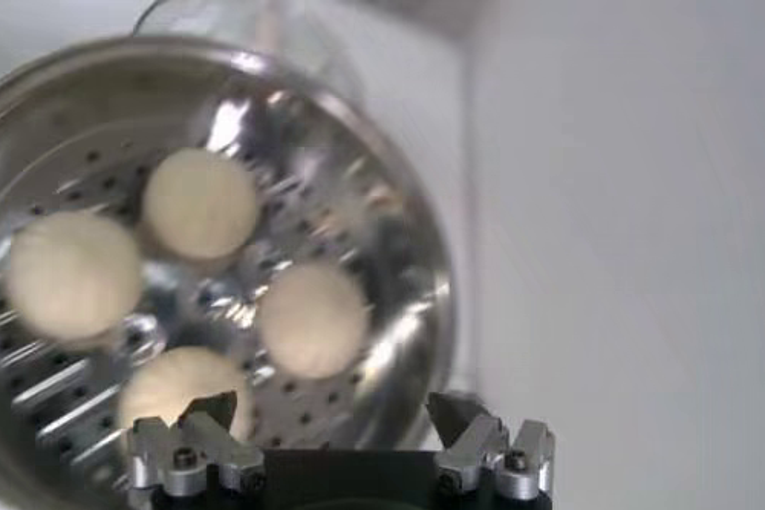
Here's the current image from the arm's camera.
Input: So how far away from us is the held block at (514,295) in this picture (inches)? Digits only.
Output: Not in frame
